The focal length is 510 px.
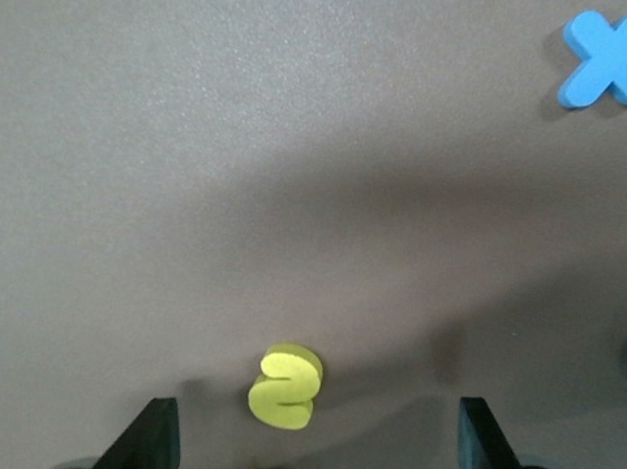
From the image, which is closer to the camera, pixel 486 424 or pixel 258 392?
pixel 486 424

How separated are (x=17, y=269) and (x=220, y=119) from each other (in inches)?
3.21

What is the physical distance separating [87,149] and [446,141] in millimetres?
106

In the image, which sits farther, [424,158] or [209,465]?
[209,465]

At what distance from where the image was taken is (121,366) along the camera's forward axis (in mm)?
168

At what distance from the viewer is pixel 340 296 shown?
0.155m

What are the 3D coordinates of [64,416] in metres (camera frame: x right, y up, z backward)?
(-0.082, -0.060, -0.174)

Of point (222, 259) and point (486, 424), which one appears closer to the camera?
point (486, 424)

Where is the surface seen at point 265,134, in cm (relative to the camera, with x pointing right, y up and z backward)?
(-1.4, 2.9, -14.8)

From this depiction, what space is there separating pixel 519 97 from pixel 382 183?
46mm

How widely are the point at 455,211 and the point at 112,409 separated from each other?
0.128 meters

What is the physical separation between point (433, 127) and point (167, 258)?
0.090 m

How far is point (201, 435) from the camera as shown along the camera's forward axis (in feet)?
0.559

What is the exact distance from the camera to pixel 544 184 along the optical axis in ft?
0.465

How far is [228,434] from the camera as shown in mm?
169

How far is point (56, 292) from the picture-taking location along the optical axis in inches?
6.52

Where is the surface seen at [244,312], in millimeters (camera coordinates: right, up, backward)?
(-21, -24, -160)

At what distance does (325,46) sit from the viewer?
141 millimetres

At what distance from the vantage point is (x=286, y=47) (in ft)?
0.467

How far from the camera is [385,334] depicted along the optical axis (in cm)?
15.6

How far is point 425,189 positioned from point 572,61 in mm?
54
